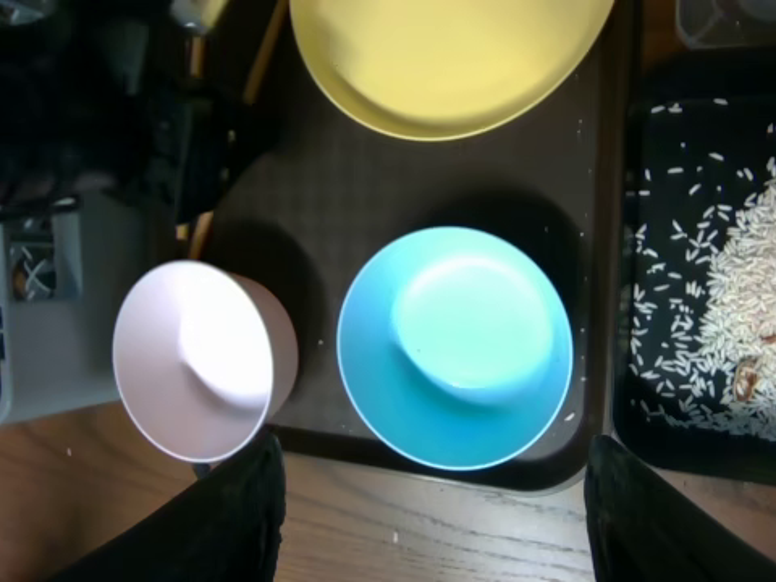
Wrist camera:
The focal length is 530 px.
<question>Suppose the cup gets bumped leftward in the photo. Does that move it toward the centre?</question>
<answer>No</answer>
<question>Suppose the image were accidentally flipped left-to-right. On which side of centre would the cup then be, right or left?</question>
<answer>Right</answer>
